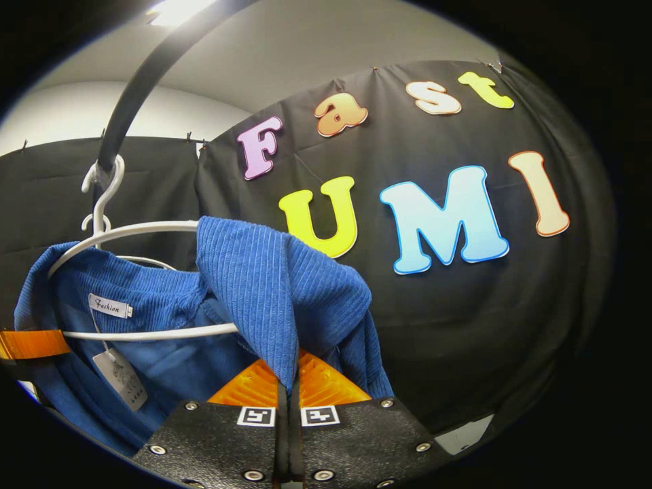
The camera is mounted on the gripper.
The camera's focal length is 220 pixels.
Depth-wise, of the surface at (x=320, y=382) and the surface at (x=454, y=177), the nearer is the surface at (x=320, y=382).
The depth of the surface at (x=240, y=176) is 38.1 inches.
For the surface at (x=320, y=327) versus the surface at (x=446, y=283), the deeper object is the surface at (x=446, y=283).
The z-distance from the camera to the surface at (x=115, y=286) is 5.0 inches.
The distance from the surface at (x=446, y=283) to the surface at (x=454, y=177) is 14.0 inches.
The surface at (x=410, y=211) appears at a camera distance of 24.7 inches.
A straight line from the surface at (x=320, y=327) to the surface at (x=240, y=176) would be 40.6 inches long.
